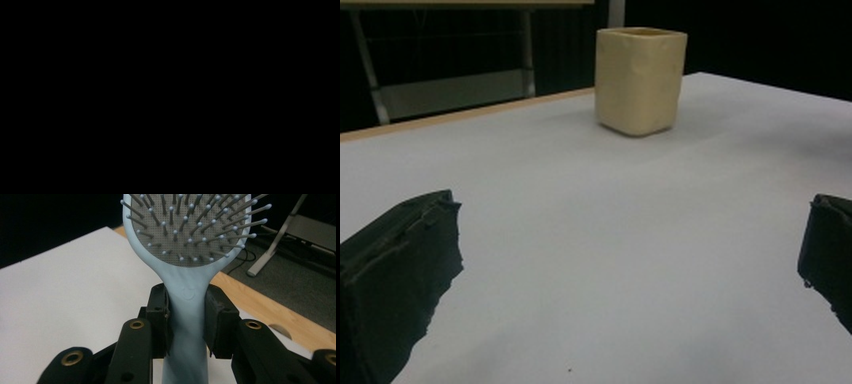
Input: The pale blue plastic paddle hairbrush seen at (x=189, y=253) is how far from the camera?
[A] 1.0 in
[B] 1.7 in
[C] 3.1 in
[D] 0.5 in
Output: C
Input: What depth does the camera see the spot at pixel (x=75, y=327) at?
[A] 4.6 in
[B] 2.8 in
[C] 7.5 in
[D] 12.2 in
Output: D
Input: is the spot at pixel (x=326, y=282) behind the spot at pixel (x=321, y=343) depth-wise
[A] Yes
[B] No
Output: A
Input: At what distance from the camera does the spot at pixel (x=221, y=375) appear?
[A] 5.0 in
[B] 10.7 in
Output: B
Input: Can you tell how far the spot at pixel (x=85, y=313) is from the camera?
[A] 40.9 in
[B] 13.0 in
[C] 23.1 in
[D] 7.4 in
Output: B
Input: Give me the range from the camera to the spot at pixel (x=172, y=248).
[A] 4.9 in
[B] 3.1 in
[C] 1.9 in
Output: B
Input: Looking at this photo, what's the depth of the spot at pixel (x=277, y=317)?
[A] 15.0 in
[B] 24.3 in
Output: A
